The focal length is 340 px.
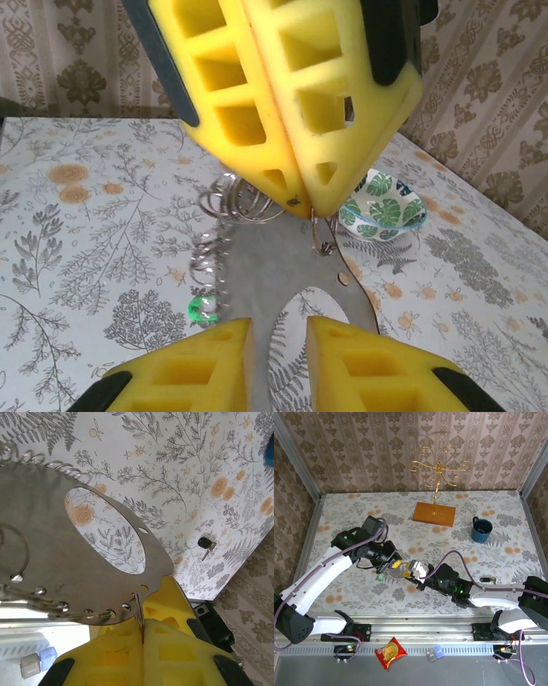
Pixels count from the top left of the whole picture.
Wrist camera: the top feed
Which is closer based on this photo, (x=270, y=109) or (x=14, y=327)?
(x=270, y=109)

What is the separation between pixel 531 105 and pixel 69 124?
70.8cm

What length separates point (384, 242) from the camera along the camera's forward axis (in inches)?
16.49

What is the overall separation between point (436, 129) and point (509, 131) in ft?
0.47

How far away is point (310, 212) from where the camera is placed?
8.0 cm

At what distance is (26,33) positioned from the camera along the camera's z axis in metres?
0.46

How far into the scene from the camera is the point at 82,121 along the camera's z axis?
18.73 inches

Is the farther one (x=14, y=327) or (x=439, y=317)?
(x=439, y=317)

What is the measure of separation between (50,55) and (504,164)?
75.2cm

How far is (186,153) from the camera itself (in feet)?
1.55

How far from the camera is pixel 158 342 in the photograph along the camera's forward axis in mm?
256

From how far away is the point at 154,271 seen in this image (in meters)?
0.31

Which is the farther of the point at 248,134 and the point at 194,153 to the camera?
the point at 194,153

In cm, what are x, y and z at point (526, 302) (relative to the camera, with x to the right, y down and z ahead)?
(29.7, 11.5, 39.3)

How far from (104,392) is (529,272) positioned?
1.755 ft

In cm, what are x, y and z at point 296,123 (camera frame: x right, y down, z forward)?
(0.4, -1.6, 6.5)

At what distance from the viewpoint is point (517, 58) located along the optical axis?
54.4cm
